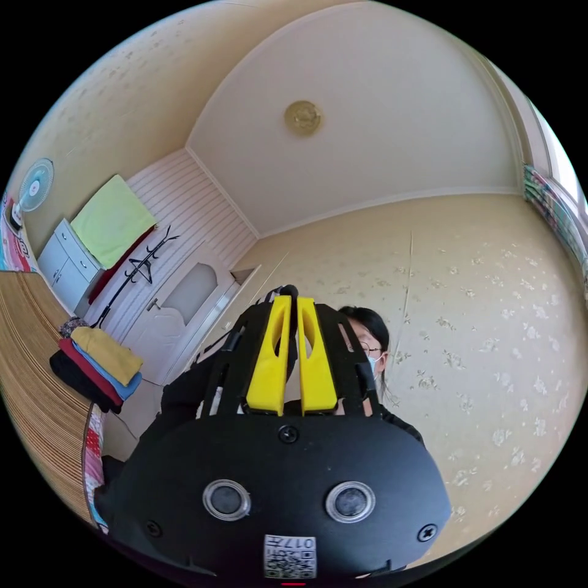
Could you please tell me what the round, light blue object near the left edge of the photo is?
It is an electric fan.
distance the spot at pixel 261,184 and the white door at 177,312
2.17 metres.
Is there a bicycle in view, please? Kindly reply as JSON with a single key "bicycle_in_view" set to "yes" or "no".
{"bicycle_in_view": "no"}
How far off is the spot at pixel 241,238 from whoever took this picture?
2.87 metres.
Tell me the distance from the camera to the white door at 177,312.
2.07 metres.
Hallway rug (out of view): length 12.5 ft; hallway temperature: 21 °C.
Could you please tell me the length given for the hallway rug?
The length given for the hallway rug is 12.5 ft.
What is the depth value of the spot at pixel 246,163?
1.96 metres.
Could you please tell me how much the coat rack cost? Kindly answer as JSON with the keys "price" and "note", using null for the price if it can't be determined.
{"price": null, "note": "The photo does not show what the coat rack cost, so I can't tell."}
